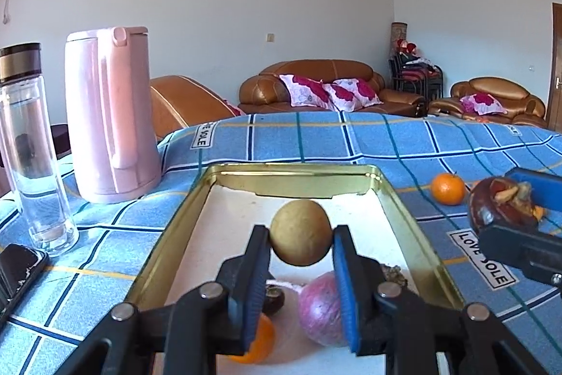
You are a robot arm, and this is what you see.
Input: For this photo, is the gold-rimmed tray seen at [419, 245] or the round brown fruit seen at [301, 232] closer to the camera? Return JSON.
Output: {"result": "round brown fruit"}
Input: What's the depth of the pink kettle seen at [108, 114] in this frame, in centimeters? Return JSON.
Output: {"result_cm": 28.7}
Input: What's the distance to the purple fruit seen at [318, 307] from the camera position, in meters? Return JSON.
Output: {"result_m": 0.149}
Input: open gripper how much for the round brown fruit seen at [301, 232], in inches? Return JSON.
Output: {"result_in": 1.0}
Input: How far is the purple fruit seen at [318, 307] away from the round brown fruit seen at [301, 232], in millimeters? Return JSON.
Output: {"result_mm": 69}
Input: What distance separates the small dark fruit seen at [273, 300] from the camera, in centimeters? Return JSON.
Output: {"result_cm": 17.8}
